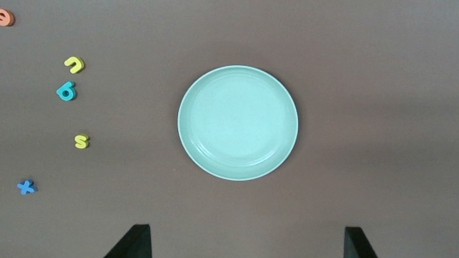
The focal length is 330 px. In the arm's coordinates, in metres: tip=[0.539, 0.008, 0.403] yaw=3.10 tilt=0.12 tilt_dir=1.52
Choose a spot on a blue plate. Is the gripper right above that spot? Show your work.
Blue plate: pixel (237, 117)
Spot straight below the gripper: (263, 92)
Gap right in the image ≈ -0.045 m
Gap up in the image ≈ -0.042 m
Image right, in the arm's axes = (cos(yaw), sin(yaw)) = (cos(3.10), sin(3.10)) = (-0.999, 0.042)
Image up, in the arm's axes = (-sin(yaw), cos(yaw)) = (-0.042, -0.999)
Move = gap right × image right + gap up × image up = -0.045 × (-0.999, 0.042) + (-0.042) × (-0.042, -0.999) = (0.047, 0.040) m
Goal = tip + move = (0.539, 0.008) + (0.047, 0.040) = (0.586, 0.048) m
Distance to move = √(0.047² + 0.040²) = 0.062 m
Lined up (within 0.02 m)? 0.062 ≥ 0.02, so no
